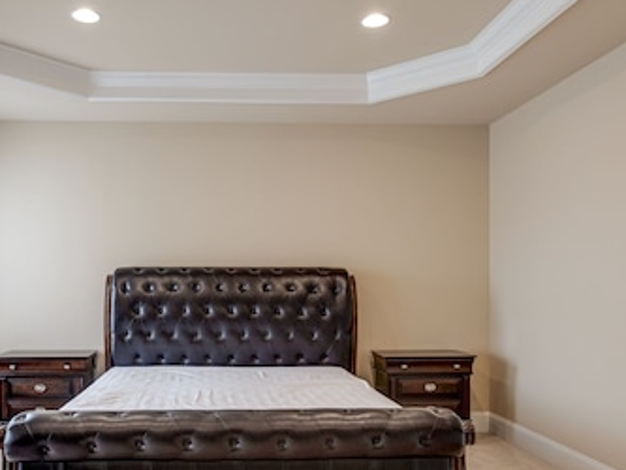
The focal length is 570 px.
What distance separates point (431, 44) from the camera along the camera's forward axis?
393 cm

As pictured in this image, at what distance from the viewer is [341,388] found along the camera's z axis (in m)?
3.55

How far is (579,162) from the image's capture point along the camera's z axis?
13.3 ft

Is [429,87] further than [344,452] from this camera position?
Yes

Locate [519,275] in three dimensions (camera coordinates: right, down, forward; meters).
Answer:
(1.60, 0.34, 4.74)

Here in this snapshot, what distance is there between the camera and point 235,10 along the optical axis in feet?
10.8

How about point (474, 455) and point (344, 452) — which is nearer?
point (344, 452)

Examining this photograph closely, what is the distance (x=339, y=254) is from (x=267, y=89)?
150cm

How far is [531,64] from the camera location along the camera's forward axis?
385 cm

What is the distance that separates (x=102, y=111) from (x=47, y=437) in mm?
2839

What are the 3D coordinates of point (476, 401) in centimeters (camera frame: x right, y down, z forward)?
(140, 146, 508)

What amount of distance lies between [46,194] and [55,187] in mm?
101

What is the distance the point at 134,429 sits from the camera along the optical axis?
2.32 meters

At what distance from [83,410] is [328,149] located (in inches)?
123

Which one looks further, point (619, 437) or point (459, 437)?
point (619, 437)

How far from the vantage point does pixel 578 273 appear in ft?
13.3

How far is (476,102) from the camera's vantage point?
4.59m

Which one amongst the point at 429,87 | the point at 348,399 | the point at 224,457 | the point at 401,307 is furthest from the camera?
the point at 401,307

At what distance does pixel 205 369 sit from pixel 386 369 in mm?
1390

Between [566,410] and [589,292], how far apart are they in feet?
2.78

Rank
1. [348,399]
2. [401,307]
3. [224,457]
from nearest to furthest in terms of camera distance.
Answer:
1. [224,457]
2. [348,399]
3. [401,307]

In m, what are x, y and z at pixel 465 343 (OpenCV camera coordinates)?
(1.29, 0.95, 5.07)

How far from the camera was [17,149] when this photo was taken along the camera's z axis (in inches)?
180
